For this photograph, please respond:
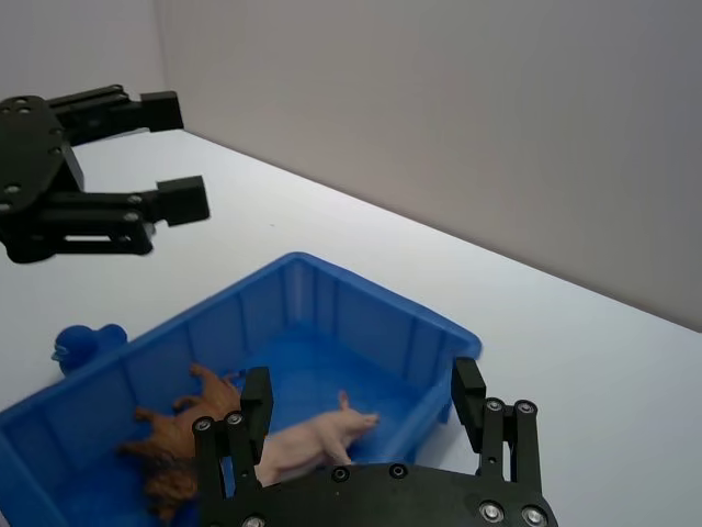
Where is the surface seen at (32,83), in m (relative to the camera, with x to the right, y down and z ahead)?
(-0.487, -0.277, 0.658)

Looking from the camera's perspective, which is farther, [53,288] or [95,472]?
[53,288]

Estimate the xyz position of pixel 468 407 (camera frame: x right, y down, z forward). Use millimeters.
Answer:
(42, 51, 153)

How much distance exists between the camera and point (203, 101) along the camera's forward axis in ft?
2.52

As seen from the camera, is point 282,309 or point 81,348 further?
point 282,309

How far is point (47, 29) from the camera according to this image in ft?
2.11

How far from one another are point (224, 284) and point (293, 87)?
327 millimetres

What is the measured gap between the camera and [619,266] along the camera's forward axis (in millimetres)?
446

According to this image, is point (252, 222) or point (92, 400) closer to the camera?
point (92, 400)

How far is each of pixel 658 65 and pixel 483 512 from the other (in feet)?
1.34

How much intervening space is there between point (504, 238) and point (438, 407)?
319mm

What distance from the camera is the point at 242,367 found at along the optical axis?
13.69 inches

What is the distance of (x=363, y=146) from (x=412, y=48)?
14.2 centimetres

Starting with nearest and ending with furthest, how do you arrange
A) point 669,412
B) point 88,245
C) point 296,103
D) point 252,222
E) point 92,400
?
point 88,245 → point 92,400 → point 669,412 → point 252,222 → point 296,103

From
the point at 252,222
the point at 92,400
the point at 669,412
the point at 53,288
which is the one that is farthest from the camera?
the point at 252,222

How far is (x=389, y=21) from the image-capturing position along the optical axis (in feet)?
1.60

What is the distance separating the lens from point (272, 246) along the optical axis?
51.7cm

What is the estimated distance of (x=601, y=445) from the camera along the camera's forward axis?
0.31 m

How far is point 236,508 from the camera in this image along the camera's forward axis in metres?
0.10

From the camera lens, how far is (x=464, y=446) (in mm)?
306

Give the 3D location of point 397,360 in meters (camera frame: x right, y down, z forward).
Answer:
(0.038, 0.077, 0.344)

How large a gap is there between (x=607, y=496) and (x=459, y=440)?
0.322ft

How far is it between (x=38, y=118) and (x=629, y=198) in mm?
465
